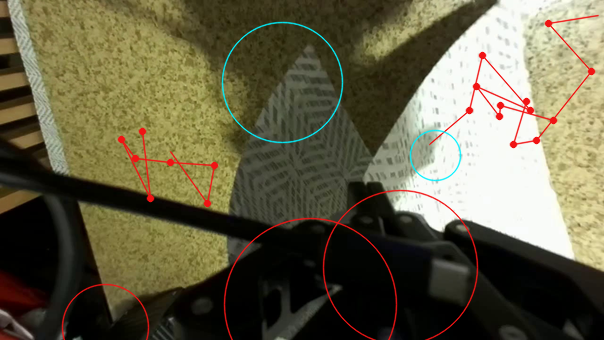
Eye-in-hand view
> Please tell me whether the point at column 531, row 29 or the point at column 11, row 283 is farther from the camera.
Checking the point at column 531, row 29 against the point at column 11, row 283, the farther from the camera turns out to be the point at column 11, row 283.
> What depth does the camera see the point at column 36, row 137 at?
The picture puts the point at column 36, row 137 at a depth of 73.0 centimetres.
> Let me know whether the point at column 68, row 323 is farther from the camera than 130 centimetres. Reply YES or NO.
NO
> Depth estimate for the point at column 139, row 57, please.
Seen from the camera, the point at column 139, row 57 lies at a depth of 37.7 centimetres.
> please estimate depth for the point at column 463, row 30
By my estimate, the point at column 463, row 30 is 28.1 centimetres from the camera.
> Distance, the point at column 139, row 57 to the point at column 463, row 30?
The 3D distance between the point at column 139, row 57 and the point at column 463, row 30 comes to 32.3 centimetres.
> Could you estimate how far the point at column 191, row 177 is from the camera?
Measured from the camera, the point at column 191, row 177 is 43.6 centimetres away.
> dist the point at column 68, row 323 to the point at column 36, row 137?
Measured point to point, the point at column 68, row 323 and the point at column 36, row 137 are 39.0 centimetres apart.
